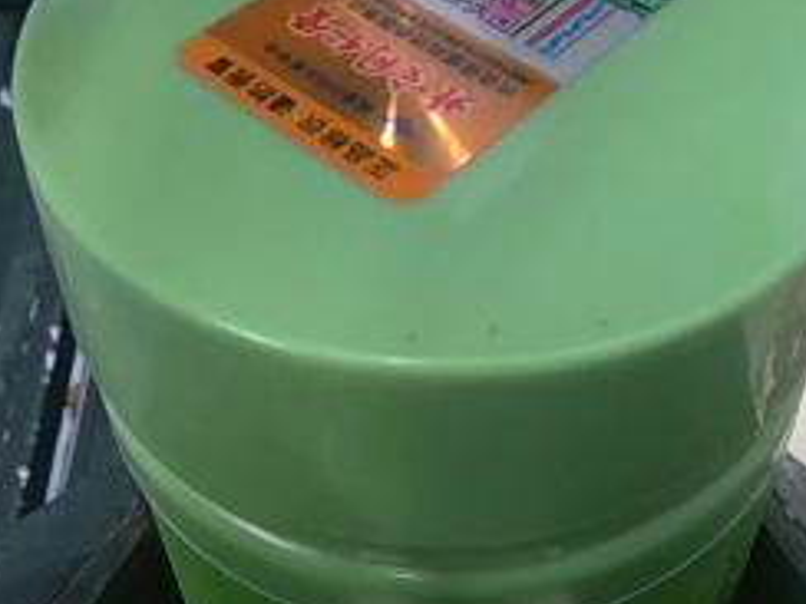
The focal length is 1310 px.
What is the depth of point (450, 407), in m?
0.065
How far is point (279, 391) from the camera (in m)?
0.066
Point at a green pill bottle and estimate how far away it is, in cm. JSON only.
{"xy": [454, 133], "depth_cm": 7.3}
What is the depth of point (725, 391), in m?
0.071
